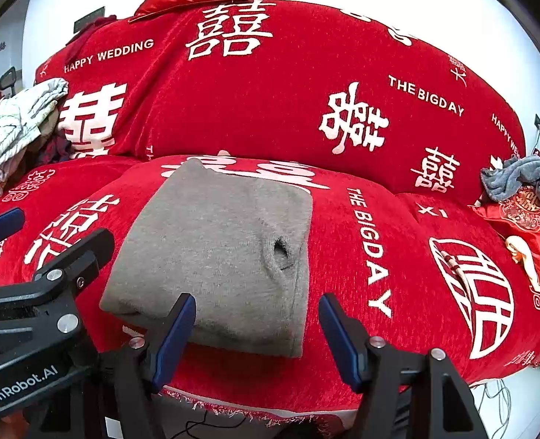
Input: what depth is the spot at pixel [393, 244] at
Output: 32 centimetres.
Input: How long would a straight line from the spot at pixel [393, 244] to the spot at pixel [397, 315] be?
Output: 13 centimetres.
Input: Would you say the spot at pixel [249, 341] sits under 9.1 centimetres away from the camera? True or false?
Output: False.
